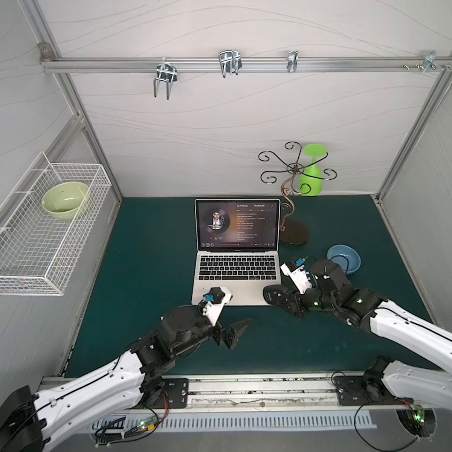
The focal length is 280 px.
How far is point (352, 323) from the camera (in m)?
0.579
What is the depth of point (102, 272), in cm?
100.2
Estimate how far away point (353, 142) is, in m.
1.074
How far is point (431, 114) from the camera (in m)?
0.950
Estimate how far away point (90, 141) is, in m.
1.010
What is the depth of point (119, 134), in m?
1.018
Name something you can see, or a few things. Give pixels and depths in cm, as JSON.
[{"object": "green plastic goblet", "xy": [310, 180], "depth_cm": 98.0}, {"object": "white wire basket", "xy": [35, 240], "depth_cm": 69.9}, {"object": "aluminium top rail", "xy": [49, 64], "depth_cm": 78.5}, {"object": "dark metal cup stand", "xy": [293, 233], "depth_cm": 110.6}, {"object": "small metal hook", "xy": [292, 61], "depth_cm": 80.6}, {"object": "metal hook", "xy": [429, 61], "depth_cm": 78.4}]
